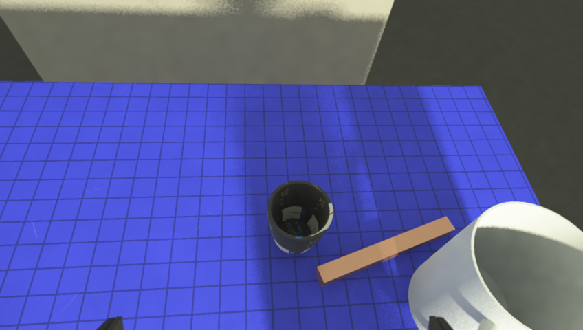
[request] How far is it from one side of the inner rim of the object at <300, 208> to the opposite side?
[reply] approximately 4.1 cm
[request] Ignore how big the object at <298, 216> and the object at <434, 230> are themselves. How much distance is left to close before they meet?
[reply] approximately 1.4 cm
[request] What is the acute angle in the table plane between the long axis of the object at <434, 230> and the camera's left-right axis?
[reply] approximately 22°
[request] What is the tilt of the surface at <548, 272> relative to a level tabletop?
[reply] approximately 90°
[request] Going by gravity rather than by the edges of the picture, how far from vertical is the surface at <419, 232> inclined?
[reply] approximately 90°
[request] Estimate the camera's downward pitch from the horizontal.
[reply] approximately 56°
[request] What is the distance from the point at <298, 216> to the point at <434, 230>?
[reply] approximately 11.2 cm
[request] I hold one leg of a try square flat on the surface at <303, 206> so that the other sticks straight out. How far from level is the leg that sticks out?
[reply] approximately 10°
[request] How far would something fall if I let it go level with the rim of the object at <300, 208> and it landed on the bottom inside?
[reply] approximately 4.8 cm
